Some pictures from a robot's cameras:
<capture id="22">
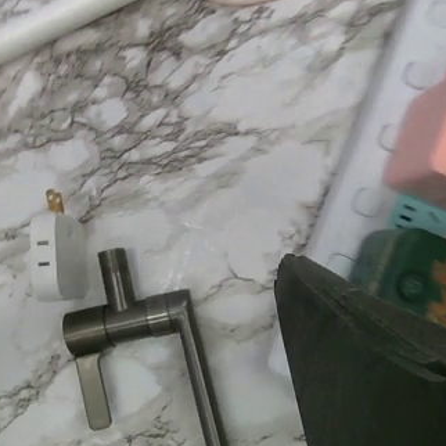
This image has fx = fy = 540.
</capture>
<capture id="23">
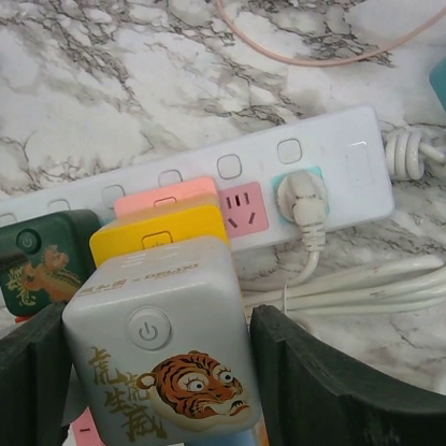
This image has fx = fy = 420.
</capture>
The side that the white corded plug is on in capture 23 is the right.
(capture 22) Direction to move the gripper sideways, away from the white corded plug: right.
